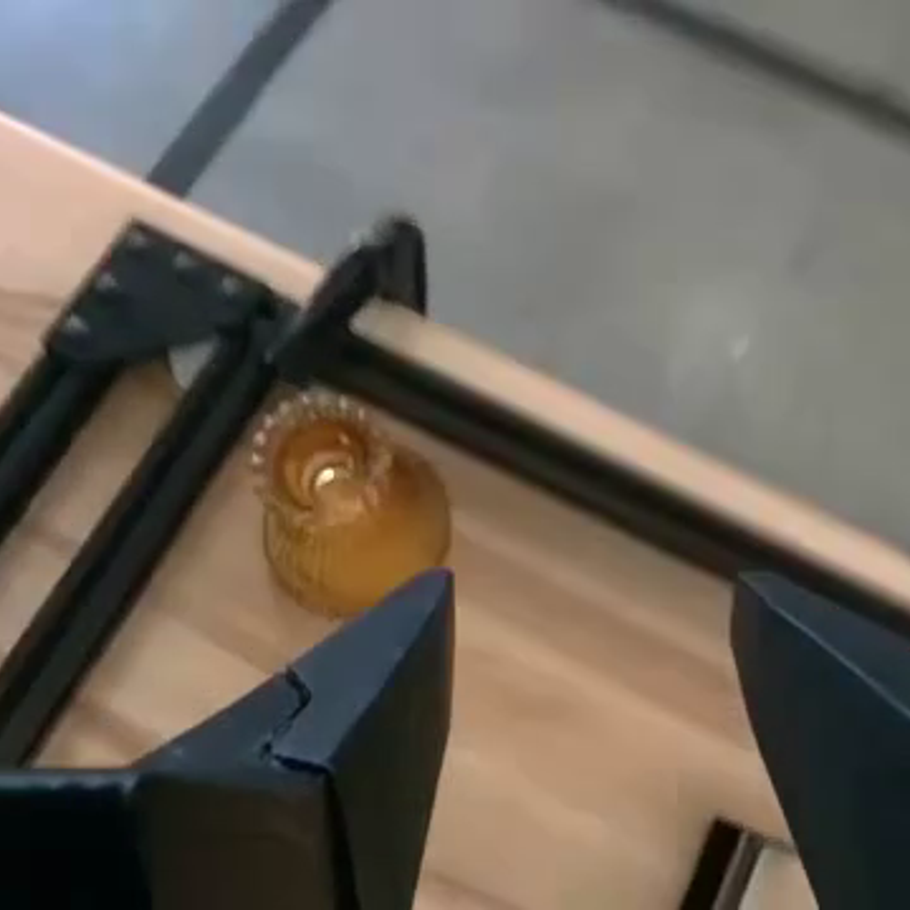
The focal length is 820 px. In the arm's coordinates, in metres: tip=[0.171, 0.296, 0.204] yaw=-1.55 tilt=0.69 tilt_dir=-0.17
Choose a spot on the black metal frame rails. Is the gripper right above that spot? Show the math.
Black metal frame rails: pixel (120, 562)
Spot straight below the gripper: (469, 691)
Gap right in the image ≈ -0.122 m
Gap up in the image ≈ 0.042 m
Image right, in the arm's axes = (cos(yaw), sin(yaw)) = (cos(-1.55), sin(-1.55)) = (0.021, -1.000)
Image up, in the arm's axes = (-sin(yaw), cos(yaw)) = (1.000, 0.021)
Move = gap right × image right + gap up × image up = -0.122 × (0.021, -1.000) + 0.042 × (1.000, 0.021) = (0.039, 0.123) m
Target = tip + move = (0.171, 0.296) + (0.039, 0.123) = (0.210, 0.419) m
Distance to move = √(0.039² + 0.123²) = 0.129 m
Lined up (within 0.02 m)? 0.129 ≥ 0.02, so no
